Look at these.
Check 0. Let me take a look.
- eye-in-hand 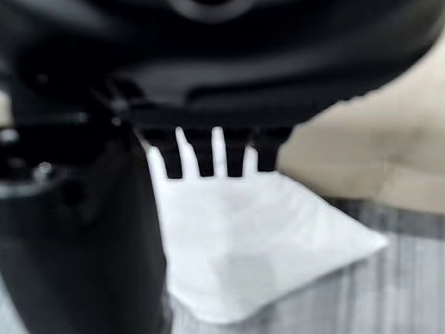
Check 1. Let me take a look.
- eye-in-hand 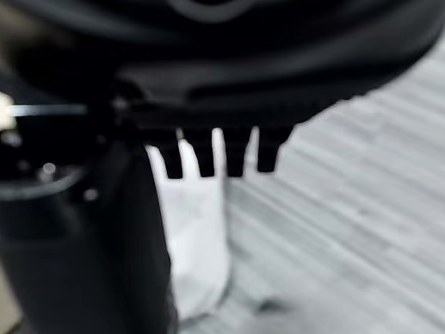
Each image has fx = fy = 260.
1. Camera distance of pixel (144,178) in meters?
about 0.080 m
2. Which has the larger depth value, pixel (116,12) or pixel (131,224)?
pixel (131,224)
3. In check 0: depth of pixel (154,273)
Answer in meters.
about 0.091 m
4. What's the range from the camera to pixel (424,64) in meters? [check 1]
about 0.701 m
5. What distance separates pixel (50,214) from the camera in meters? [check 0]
about 0.062 m
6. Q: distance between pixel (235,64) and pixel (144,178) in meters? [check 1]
about 0.046 m
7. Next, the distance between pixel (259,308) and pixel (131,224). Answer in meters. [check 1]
about 0.526 m
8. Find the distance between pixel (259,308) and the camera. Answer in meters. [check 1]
about 0.515 m
